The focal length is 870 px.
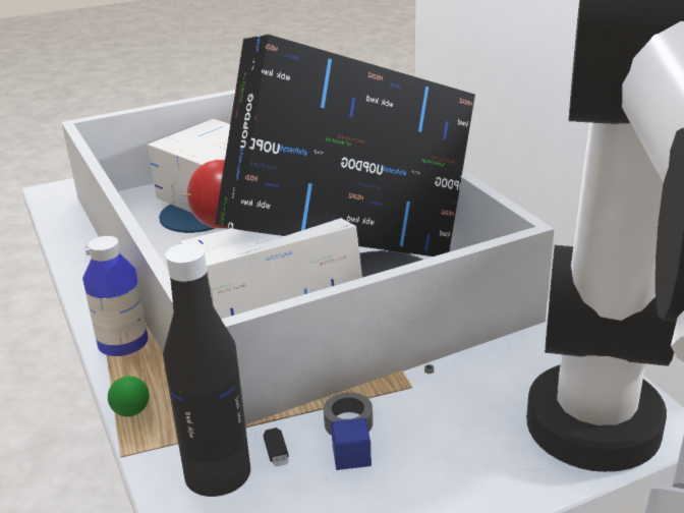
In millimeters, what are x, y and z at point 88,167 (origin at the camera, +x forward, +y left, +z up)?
(1120, 322, 113)

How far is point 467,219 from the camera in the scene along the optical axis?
1059 millimetres

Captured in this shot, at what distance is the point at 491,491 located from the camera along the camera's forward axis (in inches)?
30.10

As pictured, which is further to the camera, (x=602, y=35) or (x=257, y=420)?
(x=257, y=420)

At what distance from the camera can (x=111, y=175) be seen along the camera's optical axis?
1304 millimetres

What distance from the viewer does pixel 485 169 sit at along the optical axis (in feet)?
4.675

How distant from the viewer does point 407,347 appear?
905 mm

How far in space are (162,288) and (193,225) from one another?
35.7 cm

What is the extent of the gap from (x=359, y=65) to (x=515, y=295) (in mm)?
303

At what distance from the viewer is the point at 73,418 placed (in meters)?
1.944

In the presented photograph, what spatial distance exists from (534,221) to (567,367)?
0.214 metres

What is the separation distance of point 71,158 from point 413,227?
1.740 ft

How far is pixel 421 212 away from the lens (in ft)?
3.356

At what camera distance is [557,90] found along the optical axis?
1.198 metres

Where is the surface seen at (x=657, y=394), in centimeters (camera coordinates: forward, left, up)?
(81.4, -29.7, -13.0)

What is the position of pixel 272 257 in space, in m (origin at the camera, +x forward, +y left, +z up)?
(0.899, 0.071, -0.001)

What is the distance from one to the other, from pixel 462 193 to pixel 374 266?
5.52 inches

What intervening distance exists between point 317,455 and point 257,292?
0.184 meters

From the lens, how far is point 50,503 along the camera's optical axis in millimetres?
1727
